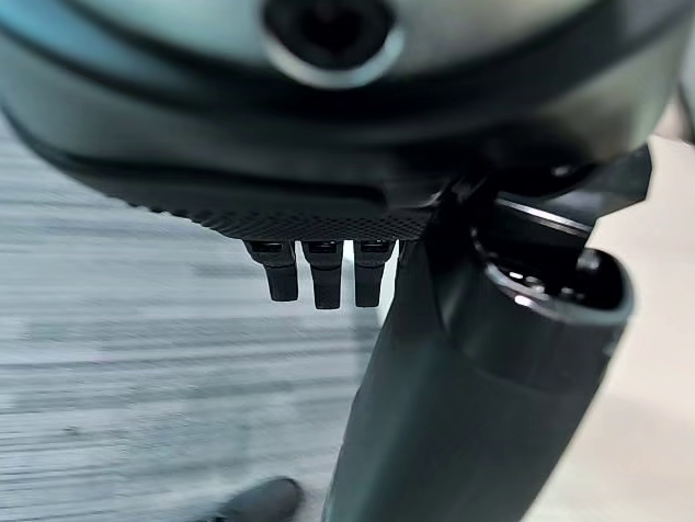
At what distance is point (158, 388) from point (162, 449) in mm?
94

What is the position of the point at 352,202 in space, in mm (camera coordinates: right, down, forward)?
(1, -11, 66)

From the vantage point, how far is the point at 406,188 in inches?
2.44

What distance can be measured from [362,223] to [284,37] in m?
0.042

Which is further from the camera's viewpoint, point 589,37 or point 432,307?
point 432,307

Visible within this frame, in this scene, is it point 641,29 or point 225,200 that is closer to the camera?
point 641,29

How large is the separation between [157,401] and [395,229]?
2.038ft

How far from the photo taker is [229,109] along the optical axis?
0.159ft

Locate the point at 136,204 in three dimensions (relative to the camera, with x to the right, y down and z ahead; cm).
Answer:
(-3.9, -1.0, 6.4)

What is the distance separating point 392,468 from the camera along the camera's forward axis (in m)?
0.078

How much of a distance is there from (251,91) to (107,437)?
2.188ft

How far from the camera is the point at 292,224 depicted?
8.0cm

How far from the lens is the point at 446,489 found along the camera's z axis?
72mm

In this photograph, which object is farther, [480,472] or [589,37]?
[480,472]

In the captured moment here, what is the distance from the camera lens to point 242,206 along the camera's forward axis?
67mm

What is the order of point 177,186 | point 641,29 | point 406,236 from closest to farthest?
point 641,29, point 177,186, point 406,236

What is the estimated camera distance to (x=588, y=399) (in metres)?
0.060

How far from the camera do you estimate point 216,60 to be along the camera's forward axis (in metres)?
0.044

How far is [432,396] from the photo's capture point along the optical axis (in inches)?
2.65

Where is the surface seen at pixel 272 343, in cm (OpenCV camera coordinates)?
(-14.1, 15.7, 62.9)

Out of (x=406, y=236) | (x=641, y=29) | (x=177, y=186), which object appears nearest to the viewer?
(x=641, y=29)
